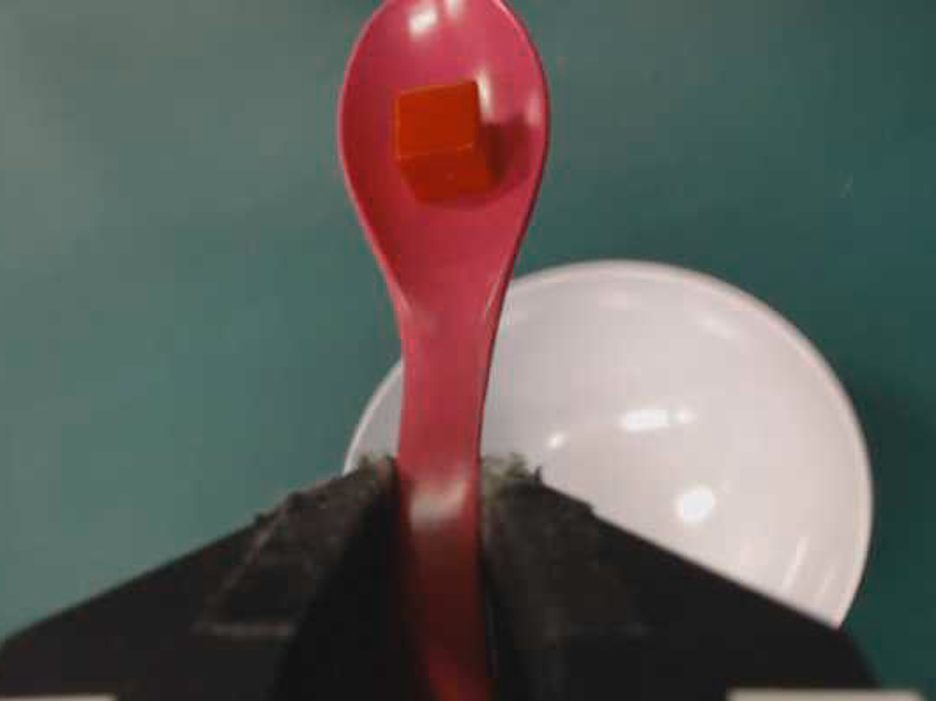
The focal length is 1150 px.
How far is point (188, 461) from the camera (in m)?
0.46
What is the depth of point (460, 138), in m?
0.16
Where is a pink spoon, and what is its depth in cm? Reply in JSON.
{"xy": [444, 265], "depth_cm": 16.6}
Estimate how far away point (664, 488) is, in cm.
38.1
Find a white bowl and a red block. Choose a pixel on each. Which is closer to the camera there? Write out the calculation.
White bowl: pixel (687, 426), depth: about 37.8 cm
Red block: pixel (444, 140), depth: about 16.3 cm
Compare the depths: 16.3 < 37.8
Closer to the camera: red block
